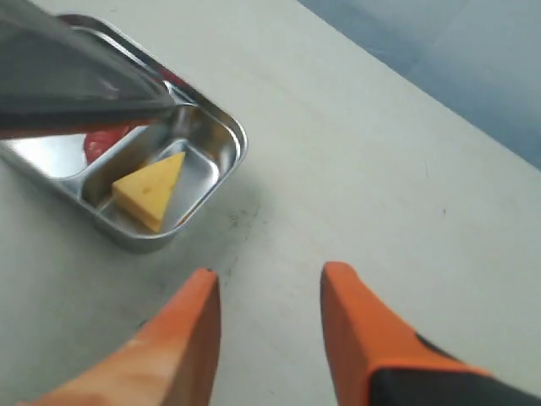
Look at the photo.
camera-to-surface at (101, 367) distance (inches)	2.8
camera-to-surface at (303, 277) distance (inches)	15.4
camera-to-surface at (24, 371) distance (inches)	11.4
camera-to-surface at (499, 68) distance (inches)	22.1
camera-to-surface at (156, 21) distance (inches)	20.2
